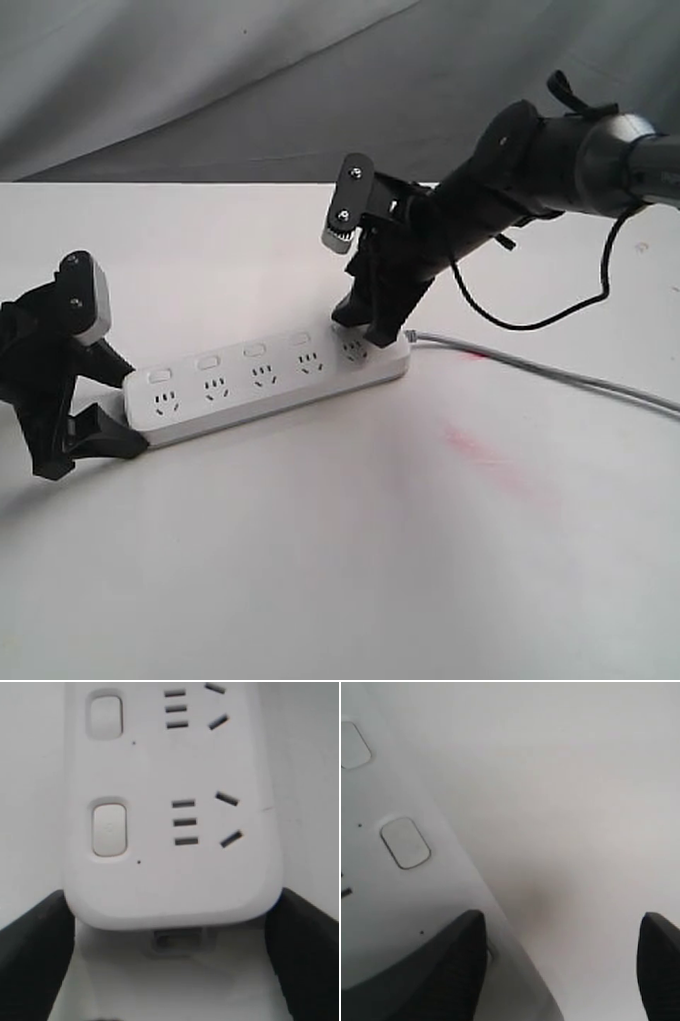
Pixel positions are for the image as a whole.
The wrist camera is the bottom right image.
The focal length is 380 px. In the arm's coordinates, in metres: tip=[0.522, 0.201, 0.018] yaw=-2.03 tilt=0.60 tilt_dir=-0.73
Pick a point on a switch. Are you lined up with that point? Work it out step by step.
Switch: at (407, 843)
Spot straight below the gripper: (544, 953)
Gap right in the picture ≈ -0.050 m
Gap up in the picture ≈ 0.036 m
Picture right, in the arm's axes = (cos(yaw), sin(yaw)) = (cos(-2.03), sin(-2.03)) = (-0.443, -0.896)
Picture up, in the arm's axes = (-sin(yaw), cos(yaw)) = (0.896, -0.443)
Move = gap right × picture right + gap up × picture up = -0.050 × (-0.443, -0.896) + 0.036 × (0.896, -0.443) = (0.054, 0.029) m
Target = tip + move = (0.522, 0.201) + (0.054, 0.029) = (0.576, 0.230) m
Distance to move = √(0.054² + 0.029²) = 0.061 m
Lined up (within 0.02 m)? 0.061 ≥ 0.02, so no
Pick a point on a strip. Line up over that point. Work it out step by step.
Strip: at (380, 916)
Spot straight below the gripper: (544, 953)
Gap right in the picture ≈ -0.055 m
Gap up in the picture ≈ 0.013 m
Picture right, in the arm's axes = (cos(yaw), sin(yaw)) = (cos(-2.03), sin(-2.03)) = (-0.443, -0.896)
Picture up, in the arm's axes = (-sin(yaw), cos(yaw)) = (0.896, -0.443)
Move = gap right × picture right + gap up × picture up = -0.055 × (-0.443, -0.896) + 0.013 × (0.896, -0.443) = (0.036, 0.044) m
Target = tip + move = (0.522, 0.201) + (0.036, 0.044) = (0.558, 0.245) m
Distance to move = √(0.036² + 0.044²) = 0.057 m
Lined up already (within 0.02 m)? 0.057 ≥ 0.02, so no
